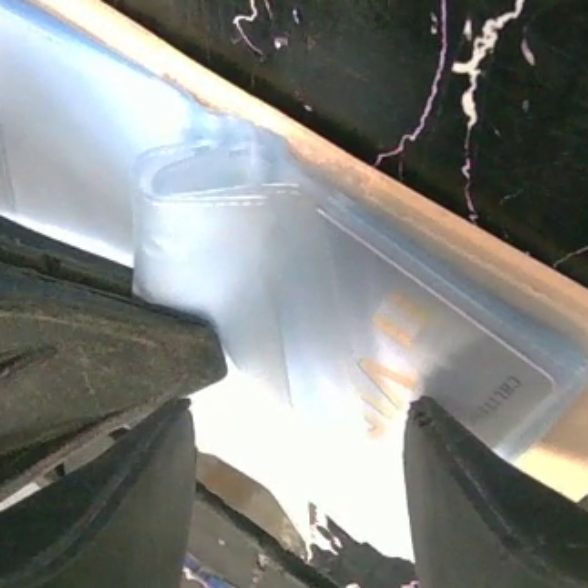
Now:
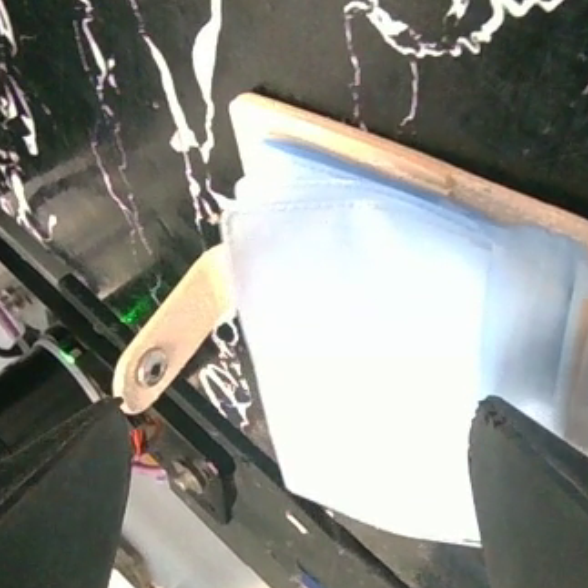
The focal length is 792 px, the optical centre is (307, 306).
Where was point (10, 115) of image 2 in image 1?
out of view
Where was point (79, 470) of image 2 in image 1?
on the gripper
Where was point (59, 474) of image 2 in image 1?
on the gripper
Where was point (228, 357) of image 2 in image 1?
hidden
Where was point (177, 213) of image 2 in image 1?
out of view
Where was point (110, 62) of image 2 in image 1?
out of view
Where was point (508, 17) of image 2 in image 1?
out of view
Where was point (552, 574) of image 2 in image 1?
on the gripper
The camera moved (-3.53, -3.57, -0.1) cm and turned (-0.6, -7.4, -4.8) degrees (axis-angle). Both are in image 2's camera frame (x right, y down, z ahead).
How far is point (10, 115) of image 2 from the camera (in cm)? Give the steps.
Match in image 1: out of view, so can't triangulate
Depth ≈ 28.8 cm
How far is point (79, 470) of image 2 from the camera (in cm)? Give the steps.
Match in image 1: it moves with the camera, so can't triangulate
Depth ≈ 11.3 cm
